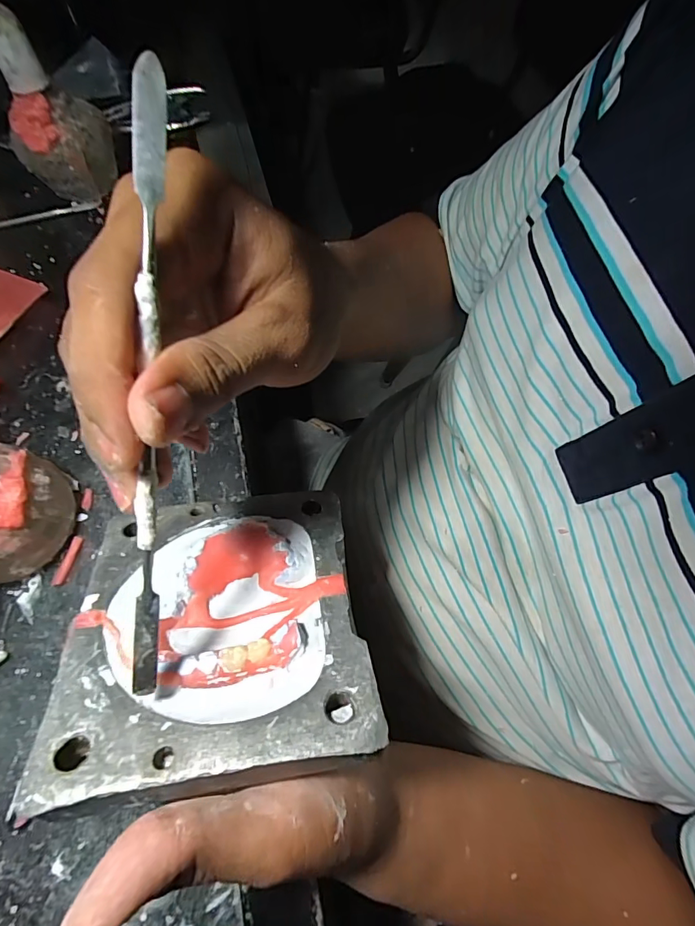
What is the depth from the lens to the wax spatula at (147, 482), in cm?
13.4
